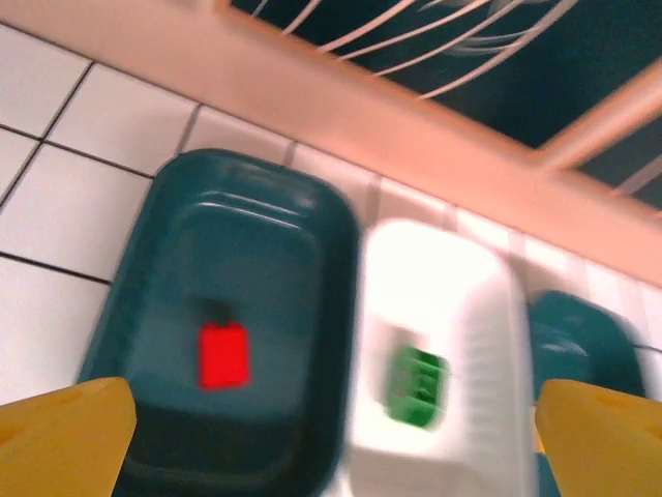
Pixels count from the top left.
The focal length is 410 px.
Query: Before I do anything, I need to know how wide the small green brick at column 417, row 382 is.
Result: 4.6 centimetres
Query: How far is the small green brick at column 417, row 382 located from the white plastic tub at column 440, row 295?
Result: 11.6 centimetres
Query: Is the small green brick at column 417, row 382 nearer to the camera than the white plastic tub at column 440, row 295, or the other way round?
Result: the small green brick
